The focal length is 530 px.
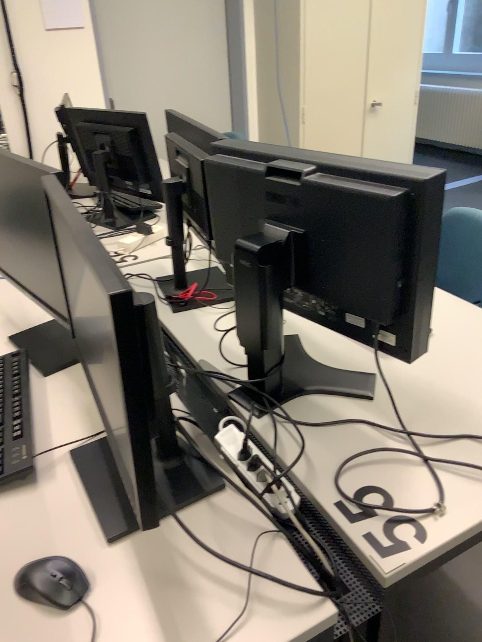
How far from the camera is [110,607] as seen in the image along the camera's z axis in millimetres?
784

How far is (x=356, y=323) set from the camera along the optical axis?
1.08m

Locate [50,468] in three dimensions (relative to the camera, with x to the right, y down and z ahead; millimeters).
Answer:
(-371, 304, 1044)

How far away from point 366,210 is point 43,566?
765mm

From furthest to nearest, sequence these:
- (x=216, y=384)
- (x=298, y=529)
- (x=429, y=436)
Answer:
(x=216, y=384)
(x=429, y=436)
(x=298, y=529)

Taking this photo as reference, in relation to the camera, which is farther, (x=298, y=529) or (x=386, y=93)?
(x=386, y=93)

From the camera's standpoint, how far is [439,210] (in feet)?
3.00

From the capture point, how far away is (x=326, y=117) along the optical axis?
11.1ft

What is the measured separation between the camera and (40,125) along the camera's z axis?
306cm

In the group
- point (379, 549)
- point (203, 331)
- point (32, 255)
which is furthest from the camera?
point (203, 331)

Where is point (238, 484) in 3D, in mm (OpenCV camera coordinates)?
(-3, 314, 984)

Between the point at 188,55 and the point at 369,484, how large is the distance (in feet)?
10.7

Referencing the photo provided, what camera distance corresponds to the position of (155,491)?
0.81 m

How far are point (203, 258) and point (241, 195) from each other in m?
0.83

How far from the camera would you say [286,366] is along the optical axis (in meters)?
1.24

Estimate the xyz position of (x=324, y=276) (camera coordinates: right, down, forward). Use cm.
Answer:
(16, -7, 104)

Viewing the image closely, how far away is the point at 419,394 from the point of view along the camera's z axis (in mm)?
1188

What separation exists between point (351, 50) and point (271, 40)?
0.50 meters

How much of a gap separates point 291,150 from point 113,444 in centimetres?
69

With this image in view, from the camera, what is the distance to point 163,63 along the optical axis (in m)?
3.43

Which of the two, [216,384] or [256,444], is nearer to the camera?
[256,444]

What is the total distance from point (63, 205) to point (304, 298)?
1.66 ft
